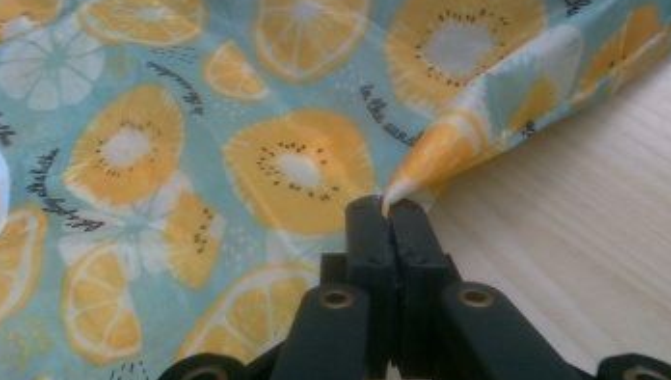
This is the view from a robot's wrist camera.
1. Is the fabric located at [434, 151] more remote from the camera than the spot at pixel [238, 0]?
Nope.
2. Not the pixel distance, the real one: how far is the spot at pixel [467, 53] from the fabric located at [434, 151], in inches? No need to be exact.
It comes to 3 inches.
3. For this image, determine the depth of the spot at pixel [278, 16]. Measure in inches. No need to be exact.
7 inches.
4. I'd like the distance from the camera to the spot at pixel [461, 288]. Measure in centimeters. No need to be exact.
The camera is 7 centimeters from the spot at pixel [461, 288].
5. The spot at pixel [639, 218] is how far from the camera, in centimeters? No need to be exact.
It's roughly 13 centimeters from the lens.
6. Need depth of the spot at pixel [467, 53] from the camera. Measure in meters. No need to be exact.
Around 0.16 meters.
